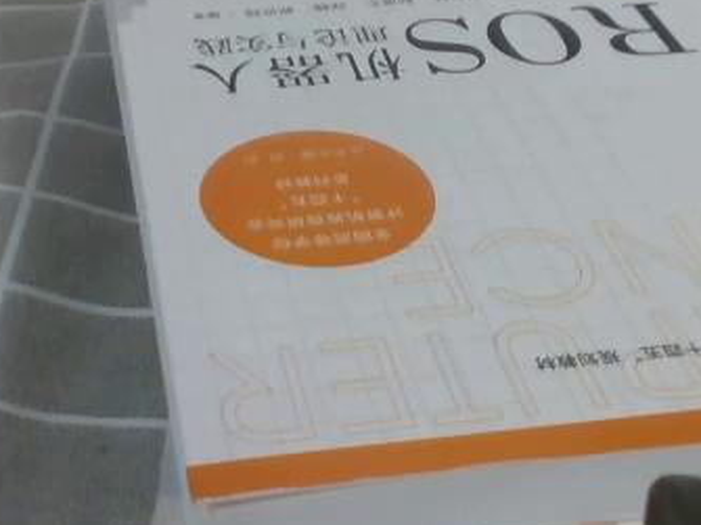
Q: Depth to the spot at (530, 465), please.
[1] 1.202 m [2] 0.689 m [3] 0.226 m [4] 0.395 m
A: 3
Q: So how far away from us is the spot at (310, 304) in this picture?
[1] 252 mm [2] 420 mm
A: 1
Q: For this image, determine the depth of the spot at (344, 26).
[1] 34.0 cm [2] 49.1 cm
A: 1
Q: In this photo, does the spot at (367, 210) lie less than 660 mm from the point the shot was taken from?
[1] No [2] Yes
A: 2
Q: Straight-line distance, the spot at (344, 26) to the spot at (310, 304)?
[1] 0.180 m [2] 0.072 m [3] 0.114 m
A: 3
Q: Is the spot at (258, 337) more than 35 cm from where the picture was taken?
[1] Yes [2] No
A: 2
